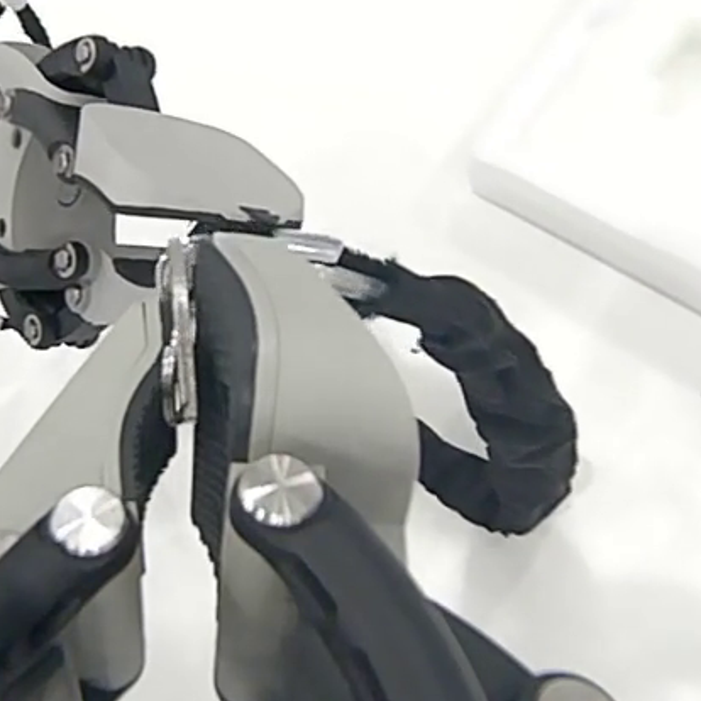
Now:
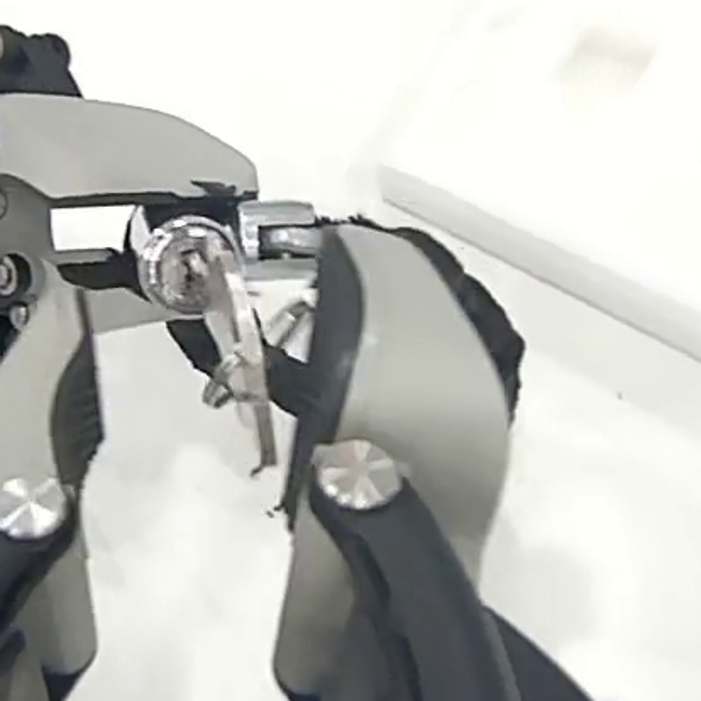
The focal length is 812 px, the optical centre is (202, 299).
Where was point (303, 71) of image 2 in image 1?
[404, 66]
